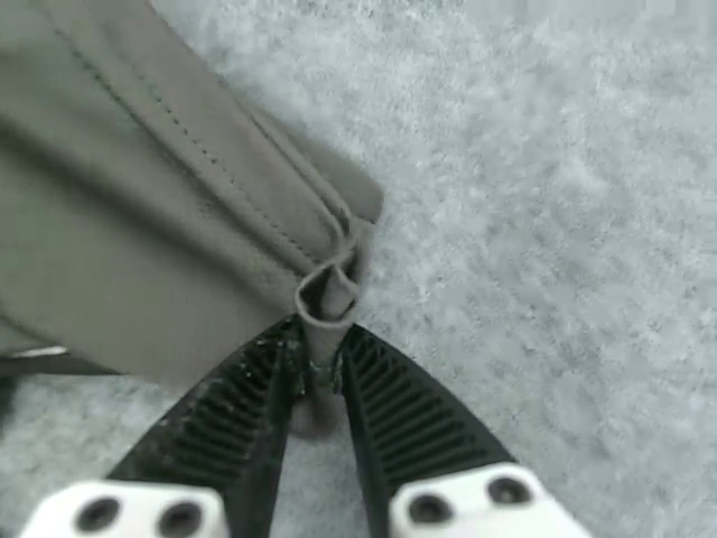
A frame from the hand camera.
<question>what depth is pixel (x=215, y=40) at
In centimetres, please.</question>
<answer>About 12.0 cm</answer>
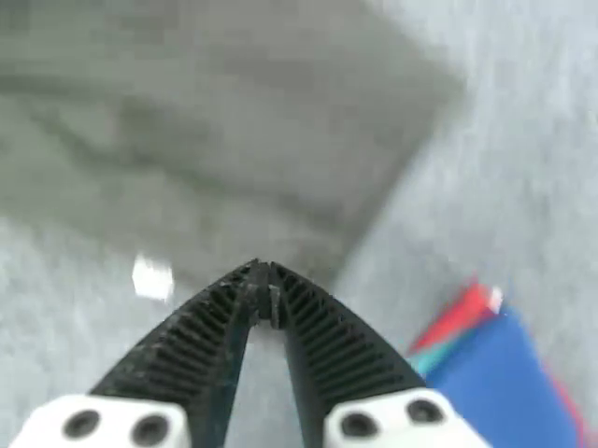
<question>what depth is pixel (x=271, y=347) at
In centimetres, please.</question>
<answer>About 23.3 cm</answer>
